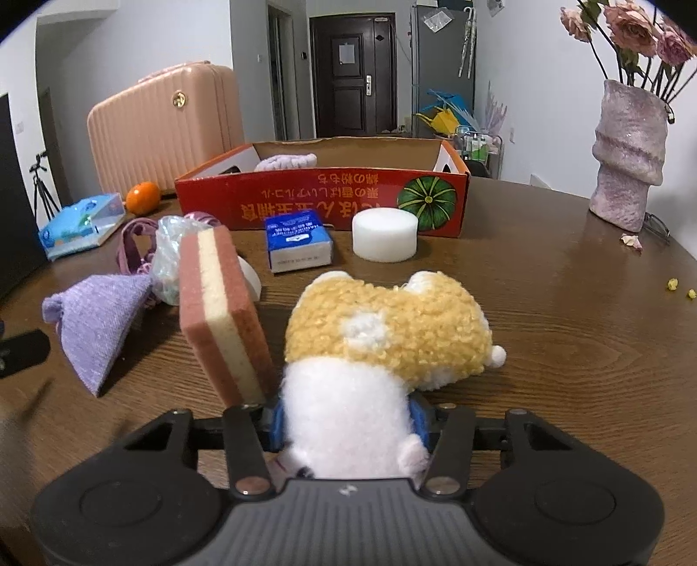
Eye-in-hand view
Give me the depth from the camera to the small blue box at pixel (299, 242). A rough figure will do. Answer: Roughly 0.26 m.
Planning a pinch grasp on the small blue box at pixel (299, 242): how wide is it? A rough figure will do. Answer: About 0.05 m.
